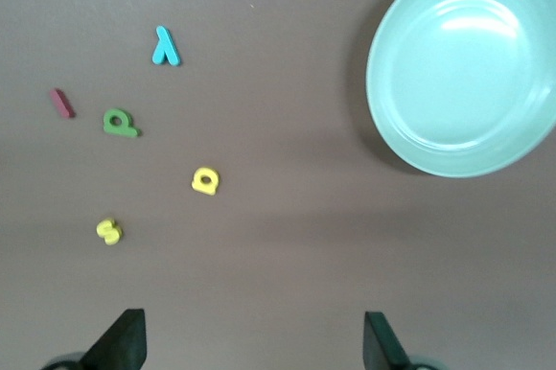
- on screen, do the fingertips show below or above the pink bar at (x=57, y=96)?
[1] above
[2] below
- 2
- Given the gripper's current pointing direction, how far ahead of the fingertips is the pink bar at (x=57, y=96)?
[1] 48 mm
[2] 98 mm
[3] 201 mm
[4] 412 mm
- 3
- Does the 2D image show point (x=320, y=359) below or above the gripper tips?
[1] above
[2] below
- 2
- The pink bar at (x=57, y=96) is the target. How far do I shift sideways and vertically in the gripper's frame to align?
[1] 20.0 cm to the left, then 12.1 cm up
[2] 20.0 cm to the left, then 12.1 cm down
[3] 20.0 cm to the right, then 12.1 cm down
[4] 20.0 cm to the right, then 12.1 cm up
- 1
